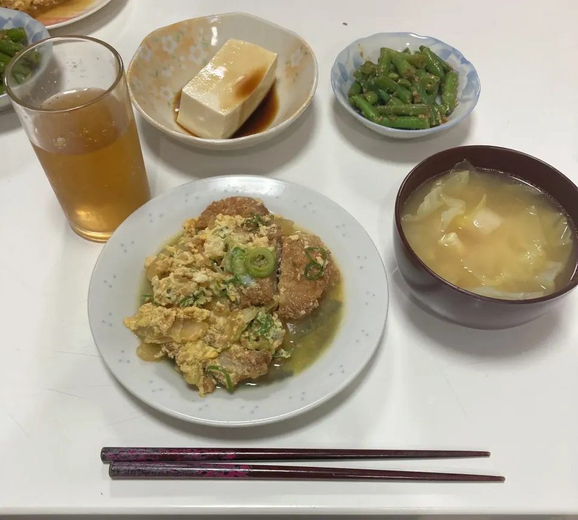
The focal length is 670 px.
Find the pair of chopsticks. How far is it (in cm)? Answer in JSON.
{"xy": [233, 469], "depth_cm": 37.6}
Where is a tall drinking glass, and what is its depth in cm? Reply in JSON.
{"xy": [82, 130], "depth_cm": 40.8}
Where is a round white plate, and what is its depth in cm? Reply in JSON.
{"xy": [244, 400], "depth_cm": 38.8}
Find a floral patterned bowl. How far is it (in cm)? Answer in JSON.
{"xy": [195, 50], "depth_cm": 56.5}
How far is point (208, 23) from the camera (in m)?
0.562
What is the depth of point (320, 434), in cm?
39.6
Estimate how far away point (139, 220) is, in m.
0.446
